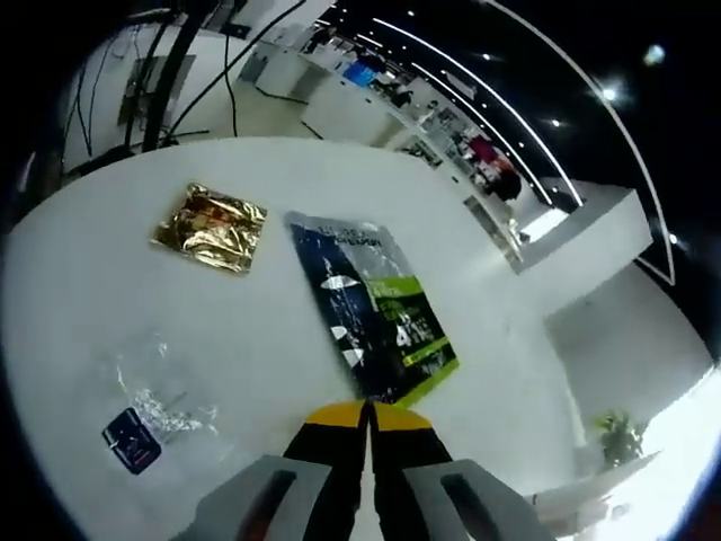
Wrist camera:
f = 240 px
Which one is deeper in the image, pixel (x=212, y=151) or pixel (x=318, y=120)?
pixel (x=318, y=120)
What's the camera depth reading for pixel (x=489, y=134)? Give it in centimetres. Number only.
348
depth check: pixel (x=549, y=280) beyond pixel (x=417, y=308)?
yes
Any idea how far pixel (x=212, y=151) is from pixel (x=489, y=134)? Give it in centimetres. Number only.
510
So how far away from us is pixel (x=373, y=284) in this picture? Give it in centimetres. Number only.
18
